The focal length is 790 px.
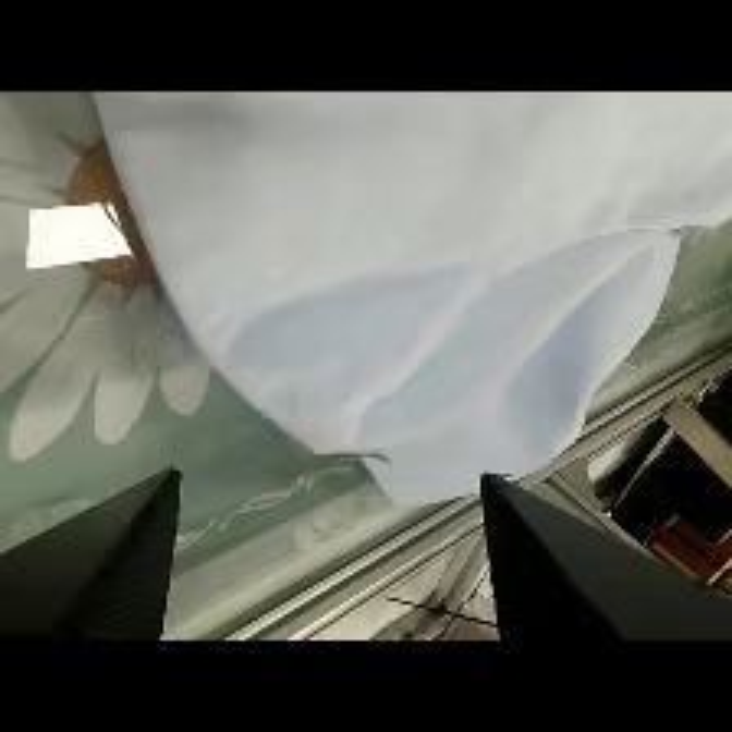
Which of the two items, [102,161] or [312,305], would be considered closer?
[102,161]

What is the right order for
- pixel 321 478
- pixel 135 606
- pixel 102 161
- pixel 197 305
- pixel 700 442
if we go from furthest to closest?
pixel 700 442 > pixel 321 478 > pixel 197 305 > pixel 102 161 > pixel 135 606

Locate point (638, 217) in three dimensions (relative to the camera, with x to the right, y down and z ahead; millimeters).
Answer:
(116, -63, 307)

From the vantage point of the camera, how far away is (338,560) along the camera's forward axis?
12.92 inches

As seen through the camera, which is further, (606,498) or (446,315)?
(606,498)

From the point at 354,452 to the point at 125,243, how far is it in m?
0.131

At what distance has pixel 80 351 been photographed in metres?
0.159

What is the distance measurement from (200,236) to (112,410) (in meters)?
0.046

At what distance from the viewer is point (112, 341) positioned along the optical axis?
16.3 centimetres

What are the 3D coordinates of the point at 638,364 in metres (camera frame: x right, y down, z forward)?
(0.170, -0.008, 0.448)

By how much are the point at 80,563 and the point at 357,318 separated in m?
0.142

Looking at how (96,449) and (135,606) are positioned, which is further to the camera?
(96,449)

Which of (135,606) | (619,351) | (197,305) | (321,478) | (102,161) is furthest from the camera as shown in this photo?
(619,351)

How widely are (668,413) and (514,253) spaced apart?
33.7cm

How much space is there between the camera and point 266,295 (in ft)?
0.600

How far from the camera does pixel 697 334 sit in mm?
498

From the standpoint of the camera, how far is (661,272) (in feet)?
1.182

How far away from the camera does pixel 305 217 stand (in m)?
0.175

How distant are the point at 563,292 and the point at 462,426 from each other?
0.066m

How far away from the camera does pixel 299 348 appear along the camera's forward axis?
0.676ft

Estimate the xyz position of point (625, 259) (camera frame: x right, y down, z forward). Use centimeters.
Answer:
(11.7, -4.9, 32.3)

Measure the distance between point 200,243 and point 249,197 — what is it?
0.045ft

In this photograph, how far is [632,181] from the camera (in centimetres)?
28.3
